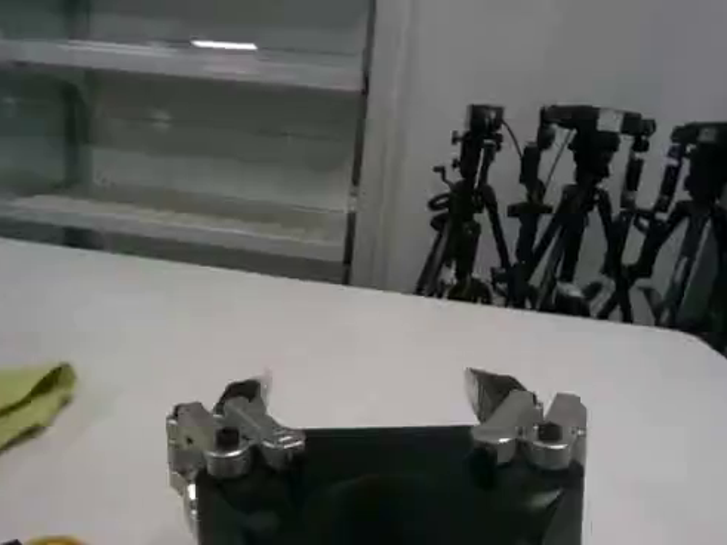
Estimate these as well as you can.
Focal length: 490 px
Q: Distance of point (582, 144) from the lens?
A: I'd estimate 1.13 m.
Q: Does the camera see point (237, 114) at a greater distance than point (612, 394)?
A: Yes.
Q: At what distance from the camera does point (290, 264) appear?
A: Maybe 1.44 m.
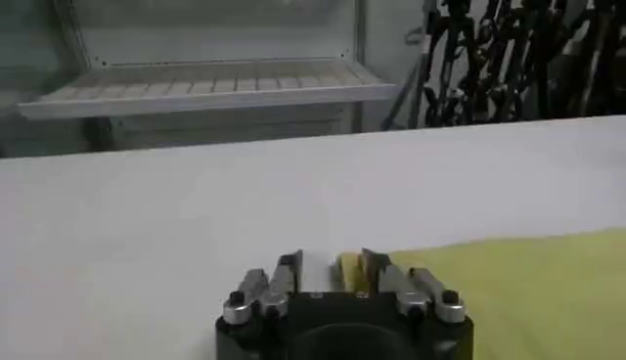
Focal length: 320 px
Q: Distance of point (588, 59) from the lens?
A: I'd estimate 1.08 m.
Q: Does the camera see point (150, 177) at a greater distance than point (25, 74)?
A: No.
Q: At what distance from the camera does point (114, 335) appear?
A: Maybe 0.18 m.
